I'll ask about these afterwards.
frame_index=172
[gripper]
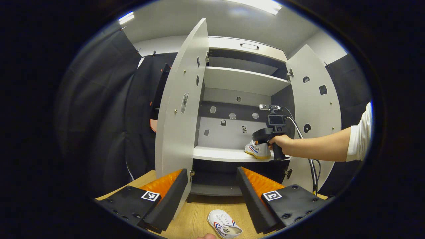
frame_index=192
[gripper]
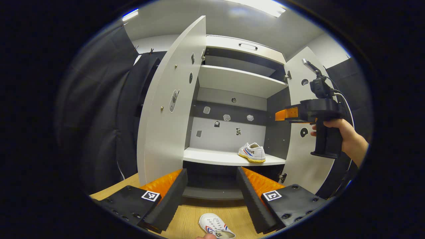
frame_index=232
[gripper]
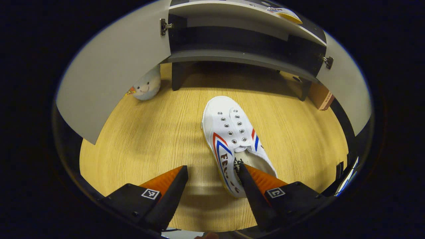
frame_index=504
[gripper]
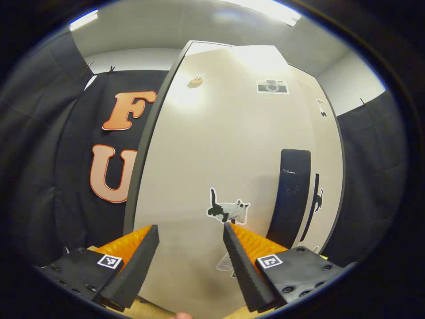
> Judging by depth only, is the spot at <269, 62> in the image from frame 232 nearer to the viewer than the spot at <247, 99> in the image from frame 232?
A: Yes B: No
A
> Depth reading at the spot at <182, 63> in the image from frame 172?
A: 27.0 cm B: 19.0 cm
B
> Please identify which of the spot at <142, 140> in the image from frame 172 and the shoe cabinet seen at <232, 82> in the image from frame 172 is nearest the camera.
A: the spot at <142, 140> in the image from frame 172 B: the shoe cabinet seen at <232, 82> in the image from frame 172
B
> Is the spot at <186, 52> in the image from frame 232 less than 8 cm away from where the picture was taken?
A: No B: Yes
A
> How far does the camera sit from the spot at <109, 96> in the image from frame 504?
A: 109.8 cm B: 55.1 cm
B
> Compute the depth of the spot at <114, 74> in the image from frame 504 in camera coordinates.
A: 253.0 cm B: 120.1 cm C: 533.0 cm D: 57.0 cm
D
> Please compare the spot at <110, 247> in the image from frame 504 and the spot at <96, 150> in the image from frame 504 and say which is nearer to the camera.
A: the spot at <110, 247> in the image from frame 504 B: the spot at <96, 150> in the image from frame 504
A
